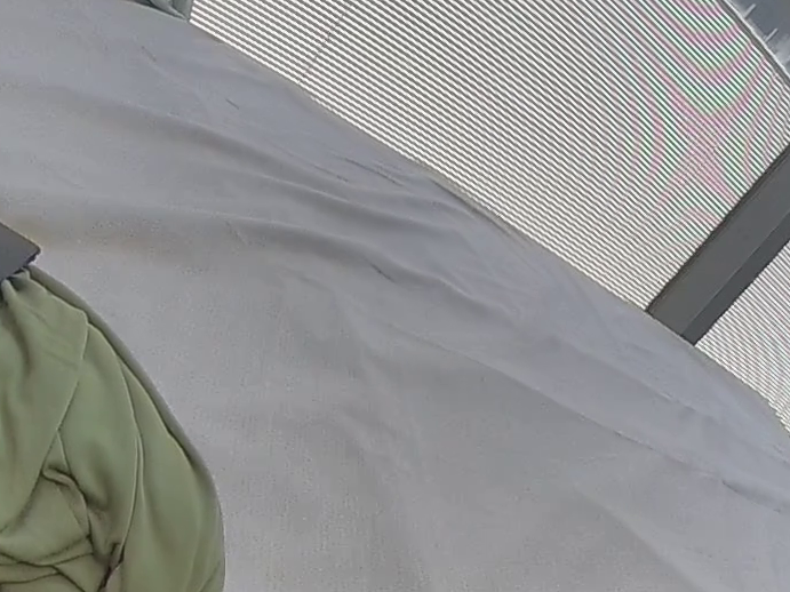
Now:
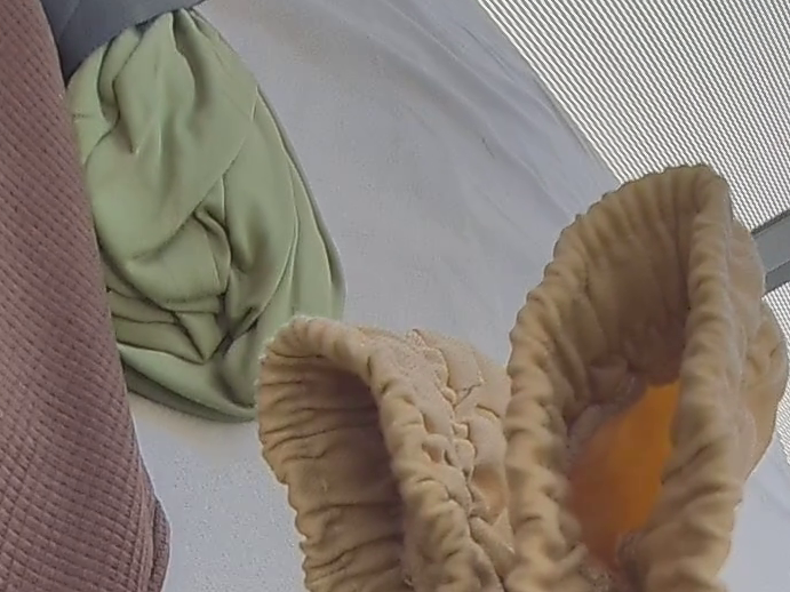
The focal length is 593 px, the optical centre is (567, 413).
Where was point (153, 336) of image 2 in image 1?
[40, 591]
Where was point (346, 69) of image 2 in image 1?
[208, 255]
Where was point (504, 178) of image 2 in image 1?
[407, 297]
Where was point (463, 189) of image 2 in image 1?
[356, 327]
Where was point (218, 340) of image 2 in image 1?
[98, 577]
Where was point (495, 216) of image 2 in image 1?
[400, 340]
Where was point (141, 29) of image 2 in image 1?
out of view
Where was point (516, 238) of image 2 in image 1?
[427, 353]
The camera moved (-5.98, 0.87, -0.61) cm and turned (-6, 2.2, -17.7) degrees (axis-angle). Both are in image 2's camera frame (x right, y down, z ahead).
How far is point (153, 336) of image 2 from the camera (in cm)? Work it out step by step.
In image 1: (40, 591)
Lens distortion: too large to triangulate
Depth ~ 14.3 cm
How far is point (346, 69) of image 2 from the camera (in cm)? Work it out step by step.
In image 1: (208, 255)
Lens distortion: too large to triangulate
Depth ~ 31.7 cm
